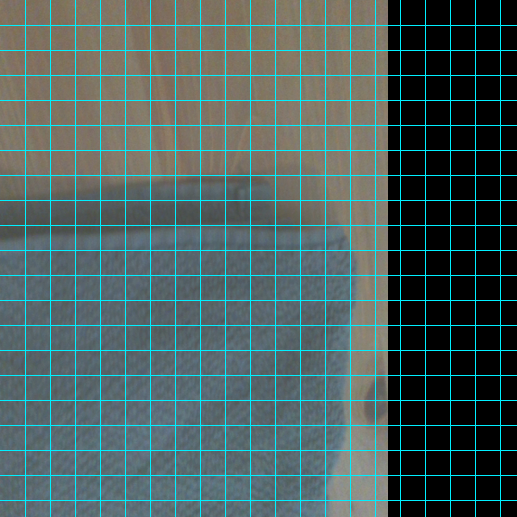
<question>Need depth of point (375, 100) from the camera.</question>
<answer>The camera sees point (375, 100) at a depth of 25 centimeters.</answer>
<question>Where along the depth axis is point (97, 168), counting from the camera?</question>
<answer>From where the picture was taken, point (97, 168) is about 22 centimeters away.</answer>
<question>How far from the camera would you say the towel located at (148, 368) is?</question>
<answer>The towel located at (148, 368) has a depth from the camera of 23 centimeters.</answer>
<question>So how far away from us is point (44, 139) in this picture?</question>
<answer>The photo places point (44, 139) at a depth of 21 centimeters.</answer>
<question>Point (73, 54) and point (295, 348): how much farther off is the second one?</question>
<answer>Along the viewing axis, point (295, 348) lies beyond point (73, 54) by 3 centimeters.</answer>
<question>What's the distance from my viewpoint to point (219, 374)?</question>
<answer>In camera coordinates, point (219, 374) has a depth of 24 centimeters.</answer>
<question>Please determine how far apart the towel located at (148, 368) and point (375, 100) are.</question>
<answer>The Euclidean distance from the towel located at (148, 368) to point (375, 100) measures 16 centimeters.</answer>
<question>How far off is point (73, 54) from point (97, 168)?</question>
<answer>The estimated distance from point (73, 54) to point (97, 168) is 4 centimeters.</answer>
